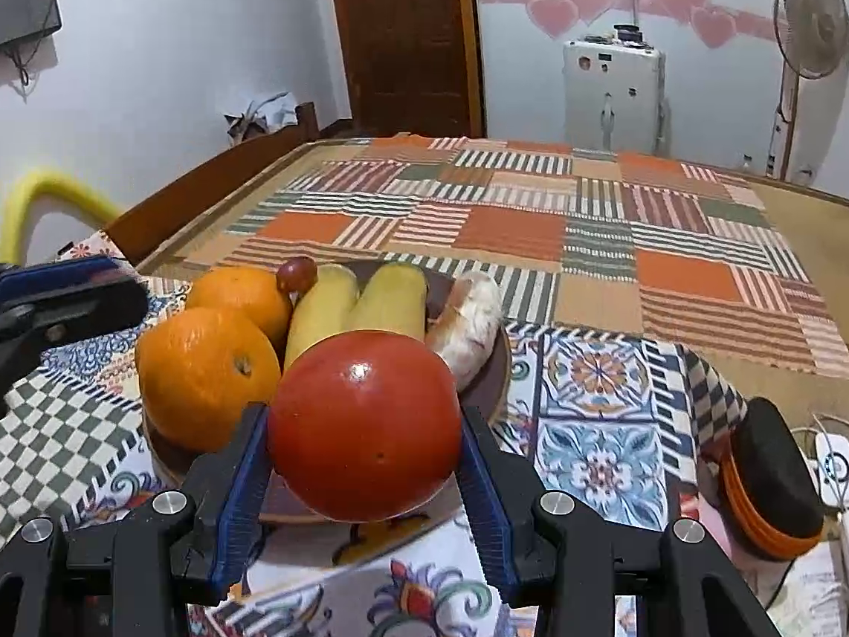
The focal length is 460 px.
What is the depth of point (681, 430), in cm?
18.2
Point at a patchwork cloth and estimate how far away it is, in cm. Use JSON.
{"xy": [662, 249], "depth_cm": 65.0}
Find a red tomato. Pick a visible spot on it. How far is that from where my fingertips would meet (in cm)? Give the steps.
Where the fingertips would meet: pixel (362, 431), depth ≈ 12.9 cm
Red tomato: pixel (365, 420), depth ≈ 9.7 cm
Ahead = object depth - fingertip depth = 9.7 - 12.9 = -3.2 cm
Right of the fingertips ≈ 0.0 cm
Down from the fingertips ≈ -1.2 cm
Distance = √(ahead² + right² + down²) = √((-3.2)² + 0.0² + (-1.2)²) = 3.4 cm
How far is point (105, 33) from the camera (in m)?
1.216
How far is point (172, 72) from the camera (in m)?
1.551
